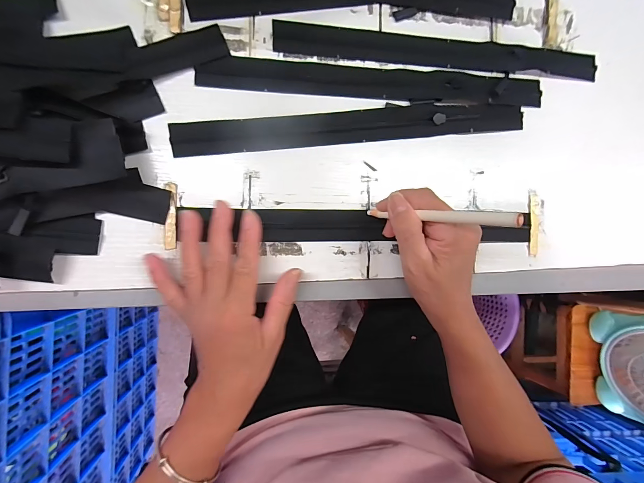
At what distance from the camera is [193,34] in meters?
0.285

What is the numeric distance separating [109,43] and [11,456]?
543mm

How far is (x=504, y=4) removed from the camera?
1.073 ft

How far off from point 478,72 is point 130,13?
1.107 ft

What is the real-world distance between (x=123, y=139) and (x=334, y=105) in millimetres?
189

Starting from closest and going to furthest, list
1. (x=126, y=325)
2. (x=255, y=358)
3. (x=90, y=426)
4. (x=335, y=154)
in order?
(x=255, y=358)
(x=335, y=154)
(x=90, y=426)
(x=126, y=325)

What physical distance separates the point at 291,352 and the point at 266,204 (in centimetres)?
28.1

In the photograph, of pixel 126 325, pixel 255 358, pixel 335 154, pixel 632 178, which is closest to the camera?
pixel 255 358

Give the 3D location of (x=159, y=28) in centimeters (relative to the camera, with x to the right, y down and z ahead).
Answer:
(-14.4, -18.9, 27.9)

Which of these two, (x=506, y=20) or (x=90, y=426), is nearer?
(x=506, y=20)

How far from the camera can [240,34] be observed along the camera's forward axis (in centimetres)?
29.2

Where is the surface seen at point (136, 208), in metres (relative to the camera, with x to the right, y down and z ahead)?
(-0.162, -0.029, 0.275)

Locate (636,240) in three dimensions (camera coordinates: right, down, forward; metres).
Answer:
(0.387, -0.001, 0.385)

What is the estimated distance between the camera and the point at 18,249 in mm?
245

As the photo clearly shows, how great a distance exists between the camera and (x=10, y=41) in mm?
251

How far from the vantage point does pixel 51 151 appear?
0.754 ft

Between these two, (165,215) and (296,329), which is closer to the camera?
(165,215)

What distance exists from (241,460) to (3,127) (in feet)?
1.158

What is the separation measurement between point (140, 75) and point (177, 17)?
62 mm

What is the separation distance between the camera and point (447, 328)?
0.281m

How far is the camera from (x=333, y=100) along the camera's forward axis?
30.3 cm

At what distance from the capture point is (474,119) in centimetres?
32.2

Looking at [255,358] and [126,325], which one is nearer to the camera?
[255,358]
